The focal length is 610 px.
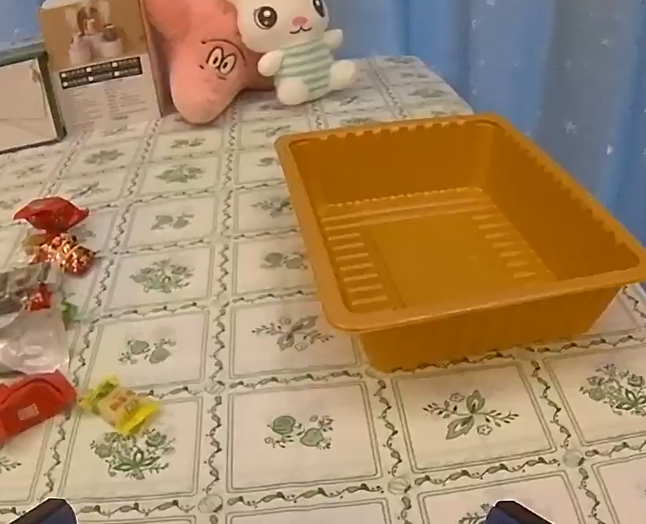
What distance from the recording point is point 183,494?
0.322 meters

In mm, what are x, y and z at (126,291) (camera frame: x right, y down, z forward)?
(-158, 21, 485)

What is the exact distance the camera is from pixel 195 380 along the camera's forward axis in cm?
39.6

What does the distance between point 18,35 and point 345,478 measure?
3.534 ft

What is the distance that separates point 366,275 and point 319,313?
0.056 meters

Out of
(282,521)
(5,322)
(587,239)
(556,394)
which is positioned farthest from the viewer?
(5,322)

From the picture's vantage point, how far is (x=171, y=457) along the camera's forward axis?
1.128ft

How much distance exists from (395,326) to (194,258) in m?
0.236

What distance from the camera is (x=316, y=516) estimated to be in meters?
0.307

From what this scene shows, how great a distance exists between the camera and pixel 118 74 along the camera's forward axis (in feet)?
2.507

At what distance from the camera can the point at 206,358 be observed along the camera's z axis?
0.412 m

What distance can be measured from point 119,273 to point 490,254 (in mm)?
307

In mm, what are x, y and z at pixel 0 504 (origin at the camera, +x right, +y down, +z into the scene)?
(-193, 140, 317)

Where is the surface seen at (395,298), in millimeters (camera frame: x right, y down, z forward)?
(53, 26, 453)

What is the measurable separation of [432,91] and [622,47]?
379mm

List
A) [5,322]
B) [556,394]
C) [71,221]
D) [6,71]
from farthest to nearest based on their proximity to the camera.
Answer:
1. [6,71]
2. [71,221]
3. [5,322]
4. [556,394]

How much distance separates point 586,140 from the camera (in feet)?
3.349

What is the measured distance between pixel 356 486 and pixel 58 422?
19.9 cm

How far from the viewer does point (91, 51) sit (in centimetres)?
74.0

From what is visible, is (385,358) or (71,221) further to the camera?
(71,221)

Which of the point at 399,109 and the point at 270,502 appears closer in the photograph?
the point at 270,502

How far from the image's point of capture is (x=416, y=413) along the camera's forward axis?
36.2 cm
